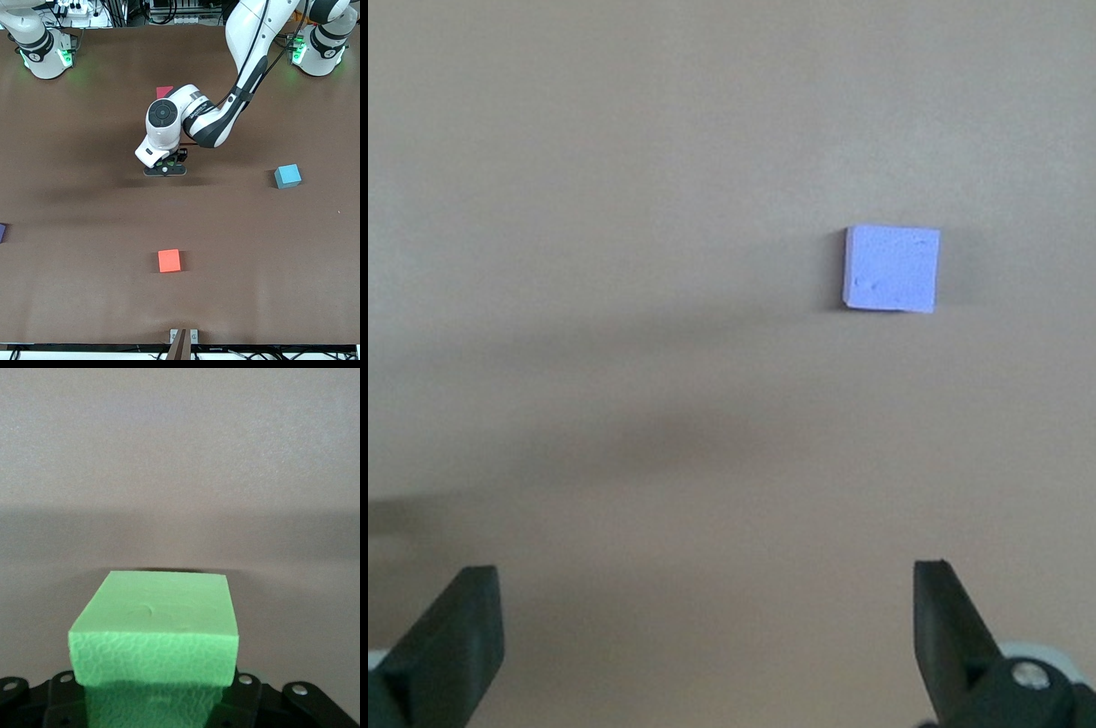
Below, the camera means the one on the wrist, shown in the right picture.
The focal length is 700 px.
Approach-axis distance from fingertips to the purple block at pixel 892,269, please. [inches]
The gripper's remaining advance to be level with the purple block at pixel 892,269 is 13.2 inches.
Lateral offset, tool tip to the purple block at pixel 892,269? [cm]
Centering the tool tip on the purple block at pixel 892,269 calls for a sideways translation of 10.9 centimeters to the right.
